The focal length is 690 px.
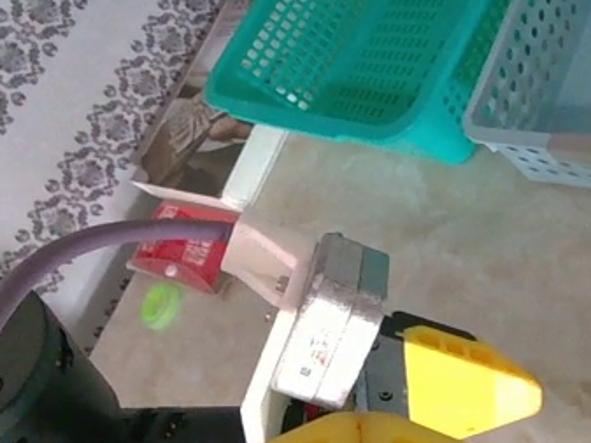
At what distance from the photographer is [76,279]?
779 mm

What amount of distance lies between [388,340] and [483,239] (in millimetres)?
227

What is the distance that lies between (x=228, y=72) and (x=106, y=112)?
215mm

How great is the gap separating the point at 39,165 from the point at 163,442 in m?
0.55

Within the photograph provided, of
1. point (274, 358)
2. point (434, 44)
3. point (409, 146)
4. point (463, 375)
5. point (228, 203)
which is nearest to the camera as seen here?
point (274, 358)

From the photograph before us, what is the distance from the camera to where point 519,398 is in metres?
0.29

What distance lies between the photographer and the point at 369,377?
0.27 metres

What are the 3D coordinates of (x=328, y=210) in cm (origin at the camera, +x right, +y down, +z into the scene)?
(2.9, -0.9, 59.6)

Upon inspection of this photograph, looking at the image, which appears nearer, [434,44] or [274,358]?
[274,358]

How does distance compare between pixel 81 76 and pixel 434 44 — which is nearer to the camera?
pixel 434 44

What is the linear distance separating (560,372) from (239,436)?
9.45 inches

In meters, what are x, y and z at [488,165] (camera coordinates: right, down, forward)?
(0.144, -0.042, 0.504)

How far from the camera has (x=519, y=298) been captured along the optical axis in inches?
17.33

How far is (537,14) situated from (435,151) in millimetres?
118

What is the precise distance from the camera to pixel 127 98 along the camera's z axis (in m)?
0.78

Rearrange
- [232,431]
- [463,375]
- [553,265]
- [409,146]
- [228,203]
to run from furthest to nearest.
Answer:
[228,203] > [409,146] > [553,265] > [463,375] > [232,431]

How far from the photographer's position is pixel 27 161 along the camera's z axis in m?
0.73

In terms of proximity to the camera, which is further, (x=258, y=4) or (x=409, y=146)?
(x=258, y=4)

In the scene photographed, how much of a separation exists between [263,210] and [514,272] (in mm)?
271

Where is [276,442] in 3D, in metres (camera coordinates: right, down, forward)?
(-0.002, 0.026, 0.083)

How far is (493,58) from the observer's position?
43.1 cm

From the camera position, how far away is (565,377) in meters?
0.40

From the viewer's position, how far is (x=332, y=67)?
66.4 centimetres
